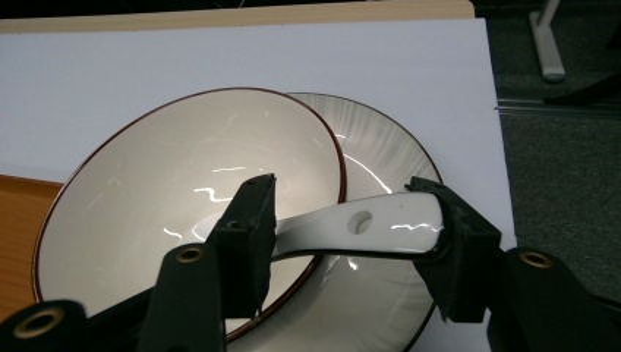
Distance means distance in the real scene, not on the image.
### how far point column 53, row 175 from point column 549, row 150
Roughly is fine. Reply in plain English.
I get 125 centimetres.

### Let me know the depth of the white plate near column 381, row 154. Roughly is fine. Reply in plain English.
That's 19 centimetres.

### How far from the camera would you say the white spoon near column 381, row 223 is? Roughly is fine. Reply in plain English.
Estimated at 8 centimetres.

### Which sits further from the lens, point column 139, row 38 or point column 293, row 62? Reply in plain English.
I'd go with point column 139, row 38.

